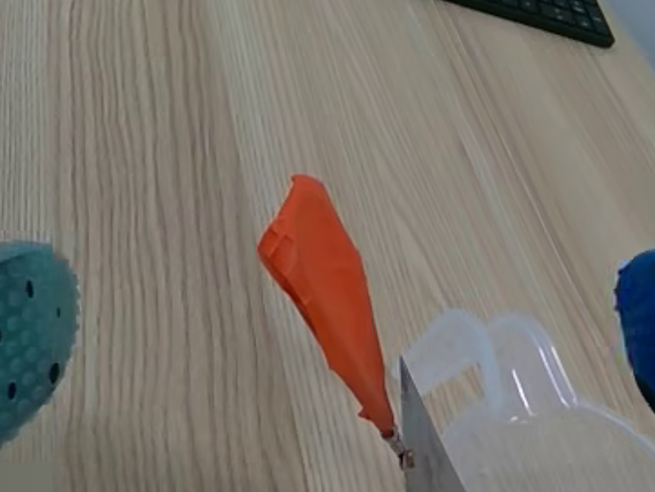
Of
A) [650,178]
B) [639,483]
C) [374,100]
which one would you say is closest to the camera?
[639,483]

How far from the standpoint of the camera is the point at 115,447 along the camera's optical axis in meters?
0.237

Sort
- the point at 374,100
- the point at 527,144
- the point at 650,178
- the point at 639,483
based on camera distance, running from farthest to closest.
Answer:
1. the point at 650,178
2. the point at 527,144
3. the point at 374,100
4. the point at 639,483

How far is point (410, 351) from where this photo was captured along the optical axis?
29.2 cm

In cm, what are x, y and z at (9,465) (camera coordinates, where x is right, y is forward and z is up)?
(-9.5, 22.3, -6.6)

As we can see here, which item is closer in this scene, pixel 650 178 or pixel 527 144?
pixel 527 144

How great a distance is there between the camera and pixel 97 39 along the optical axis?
13.92 inches

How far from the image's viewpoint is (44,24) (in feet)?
1.136

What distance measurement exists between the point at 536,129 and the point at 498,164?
60mm

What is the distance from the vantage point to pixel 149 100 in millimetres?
341

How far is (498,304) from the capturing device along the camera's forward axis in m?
0.341

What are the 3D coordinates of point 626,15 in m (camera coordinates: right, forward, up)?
(0.295, 0.673, 0.228)

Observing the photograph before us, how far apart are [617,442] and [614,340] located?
0.540 feet

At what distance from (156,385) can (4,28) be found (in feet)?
0.613

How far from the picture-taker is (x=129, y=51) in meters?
0.356

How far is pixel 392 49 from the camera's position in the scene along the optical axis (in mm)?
444

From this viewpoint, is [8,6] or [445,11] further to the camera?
[445,11]

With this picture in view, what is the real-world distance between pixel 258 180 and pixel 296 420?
118 mm

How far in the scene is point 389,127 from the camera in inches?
15.56

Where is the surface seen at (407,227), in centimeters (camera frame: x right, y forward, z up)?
(4.0, 35.0, 0.9)

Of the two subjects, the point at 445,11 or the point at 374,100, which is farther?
the point at 445,11

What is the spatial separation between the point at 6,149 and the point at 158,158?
0.059 meters

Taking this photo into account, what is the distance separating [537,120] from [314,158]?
0.182m
